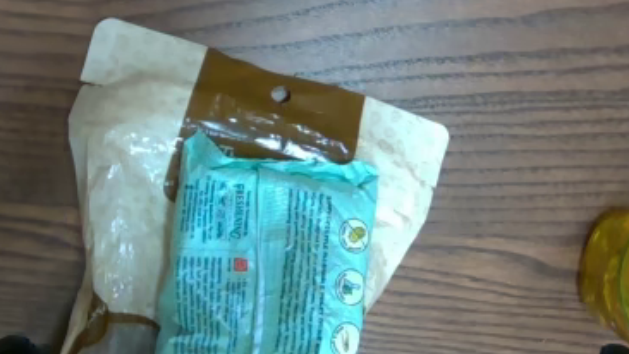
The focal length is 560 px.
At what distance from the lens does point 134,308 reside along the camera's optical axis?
203 mm

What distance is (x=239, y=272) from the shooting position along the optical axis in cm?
20.1

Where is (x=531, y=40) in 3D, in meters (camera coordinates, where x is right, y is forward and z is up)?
(0.098, 0.252, 0.062)

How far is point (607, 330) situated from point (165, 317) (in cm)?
22.0

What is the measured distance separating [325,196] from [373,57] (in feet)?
0.23

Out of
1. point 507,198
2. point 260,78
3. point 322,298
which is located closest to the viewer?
point 322,298

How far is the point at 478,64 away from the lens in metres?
0.25

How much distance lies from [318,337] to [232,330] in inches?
1.23

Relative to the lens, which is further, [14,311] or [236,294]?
[14,311]

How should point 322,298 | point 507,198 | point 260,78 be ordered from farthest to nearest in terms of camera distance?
point 507,198 > point 260,78 > point 322,298

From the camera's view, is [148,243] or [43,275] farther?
[43,275]

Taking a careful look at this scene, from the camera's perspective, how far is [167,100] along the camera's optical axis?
212 mm

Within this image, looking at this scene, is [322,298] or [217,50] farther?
[217,50]

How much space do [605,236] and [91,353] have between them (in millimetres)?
231

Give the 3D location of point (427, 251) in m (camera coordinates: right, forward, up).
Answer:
(0.052, 0.258, -0.034)

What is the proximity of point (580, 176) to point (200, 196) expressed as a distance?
0.592 feet

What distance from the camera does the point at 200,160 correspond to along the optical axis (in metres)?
0.20

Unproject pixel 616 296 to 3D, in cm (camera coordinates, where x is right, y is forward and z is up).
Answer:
(13.7, 25.3, -5.4)

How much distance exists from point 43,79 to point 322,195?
0.12 metres

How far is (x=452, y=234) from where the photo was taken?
0.850 ft

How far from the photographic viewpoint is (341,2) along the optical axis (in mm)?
235

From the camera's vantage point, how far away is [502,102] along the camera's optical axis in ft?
0.83

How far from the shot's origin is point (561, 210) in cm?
26.7
